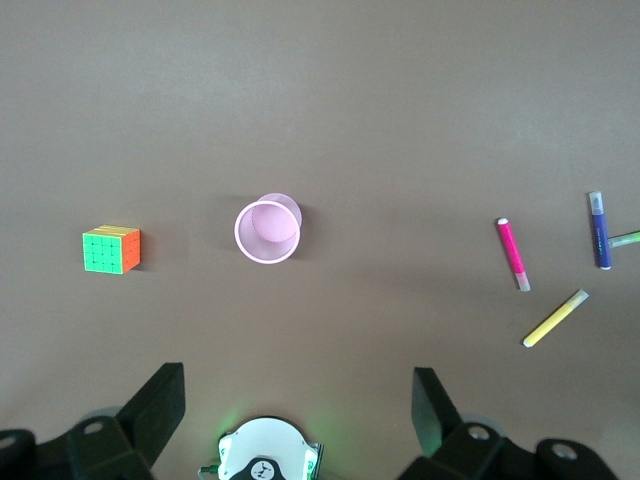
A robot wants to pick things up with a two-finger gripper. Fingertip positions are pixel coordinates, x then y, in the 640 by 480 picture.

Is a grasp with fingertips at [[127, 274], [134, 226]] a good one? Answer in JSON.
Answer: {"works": true}

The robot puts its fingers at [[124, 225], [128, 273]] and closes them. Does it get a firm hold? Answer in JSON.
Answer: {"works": true}

